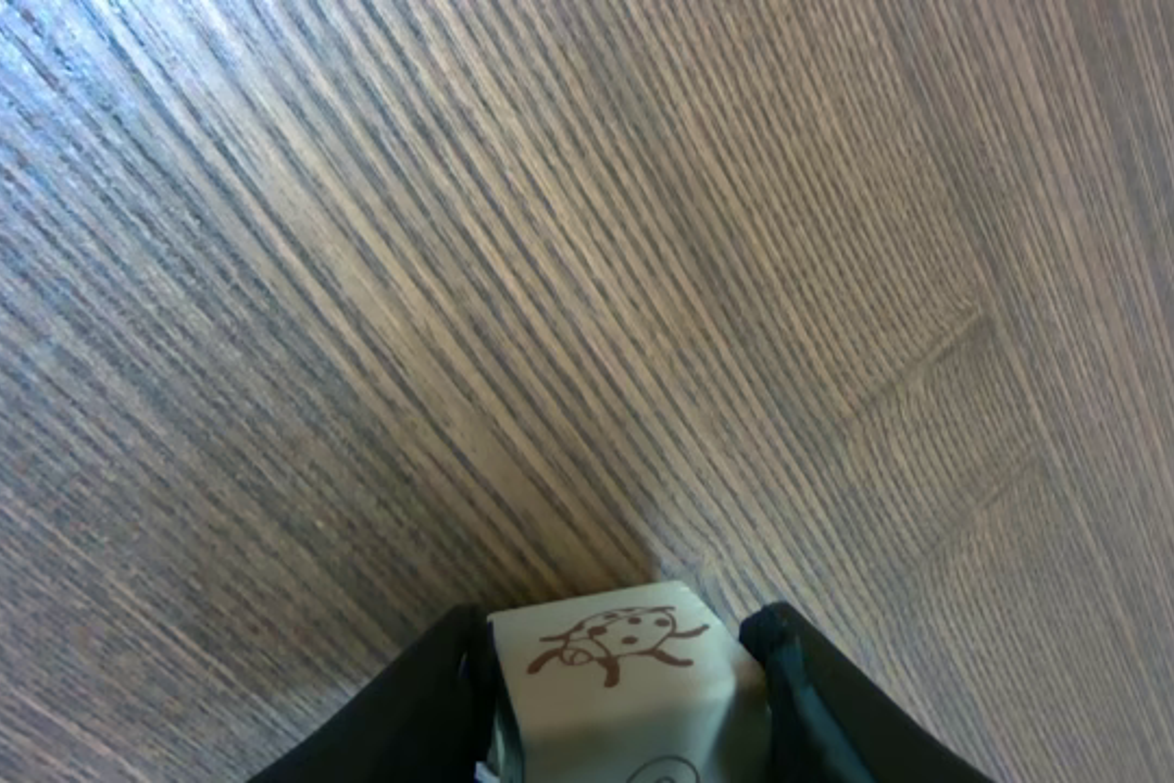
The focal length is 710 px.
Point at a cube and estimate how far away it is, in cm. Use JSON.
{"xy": [633, 699], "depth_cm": 8.0}
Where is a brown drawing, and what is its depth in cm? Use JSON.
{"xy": [618, 634], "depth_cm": 9.2}
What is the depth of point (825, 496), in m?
0.128
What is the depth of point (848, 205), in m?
0.120
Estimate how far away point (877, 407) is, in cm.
13.0
